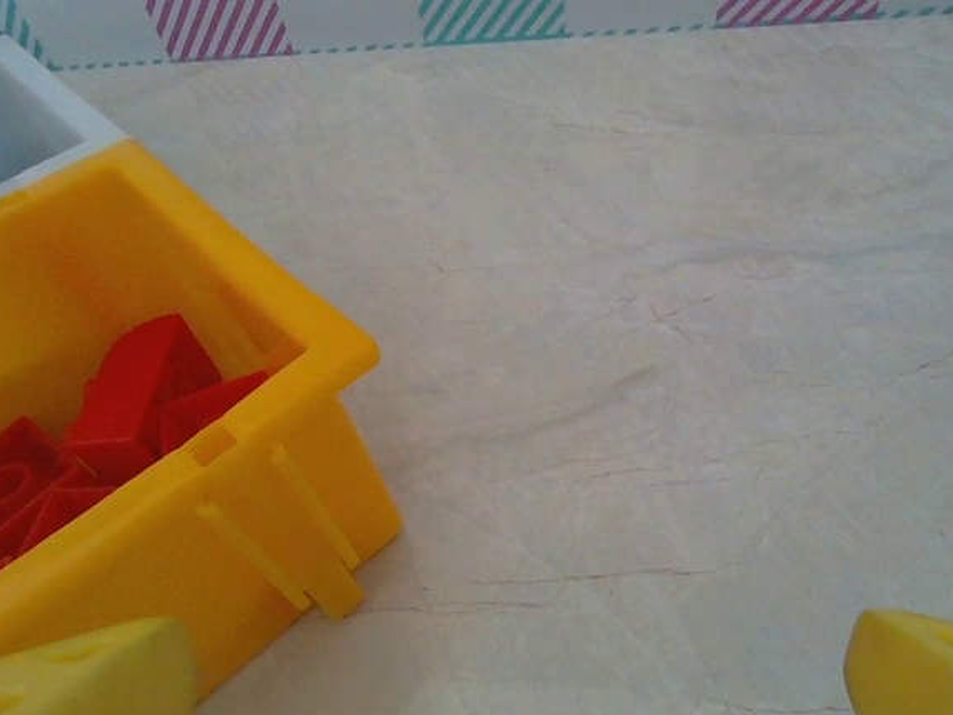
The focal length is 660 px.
what correction lines the end effector up with the white bin seen at [17, 117]? horizontal and vertical
Give it in mm. Return JSON. Positive means left and up.
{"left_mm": 184, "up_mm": 61}

Please find the distance between the red legos seen at [125, 400] and the gripper's fingertips. Give it in mm. Return JSON.
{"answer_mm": 146}

Does the ray from the fingers go within 30 mm of the yellow-orange bin seen at [185, 534]? Return JSON.
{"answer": false}

Measured only along the gripper's pointing direction, how far away from the fingertips is the yellow-orange bin seen at [185, 534], in mm? Return JSON.
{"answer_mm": 28}

What's the range from the camera to the white bin seen at [17, 117], in mm? Return JSON.
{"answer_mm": 239}

